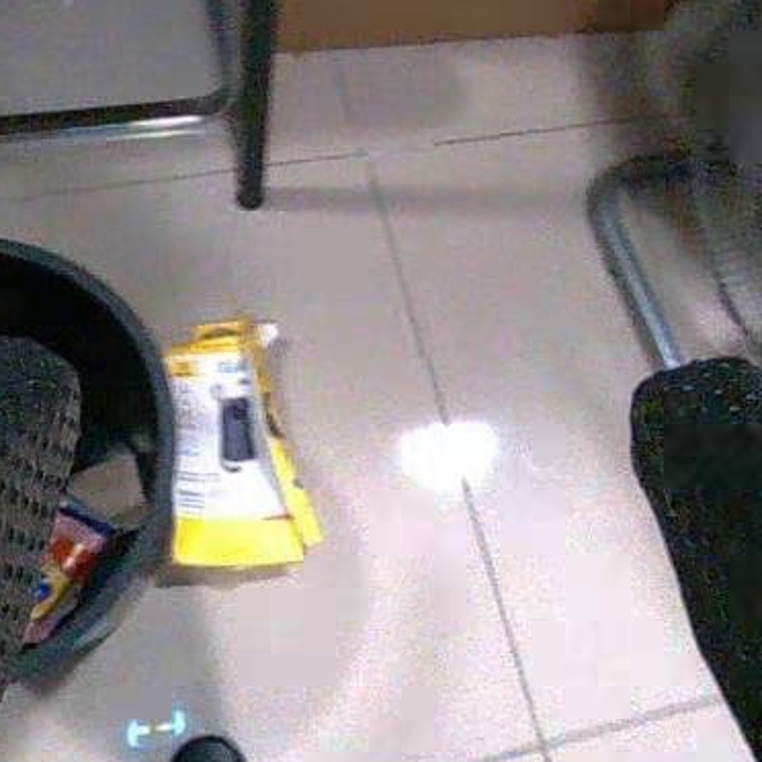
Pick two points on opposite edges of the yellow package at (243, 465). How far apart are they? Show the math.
Real size ~ 20.6 cm
Opposite edges: (239, 320), (247, 565)
Apparent size = sqrt((247 - 239)**2 + (565 - 320)**2) = 245 px
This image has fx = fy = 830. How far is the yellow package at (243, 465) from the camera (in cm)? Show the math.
Depth = focal length * real size / apparent size = 830 * 20.6 / 245 = 69.8 cm
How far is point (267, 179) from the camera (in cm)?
79.8
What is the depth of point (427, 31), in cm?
86.6
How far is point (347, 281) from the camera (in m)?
0.761
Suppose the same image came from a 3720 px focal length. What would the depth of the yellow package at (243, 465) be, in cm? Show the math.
Depth = focal length * real size / apparent size = 3720 * 20.6 / 245 = 312.8 cm
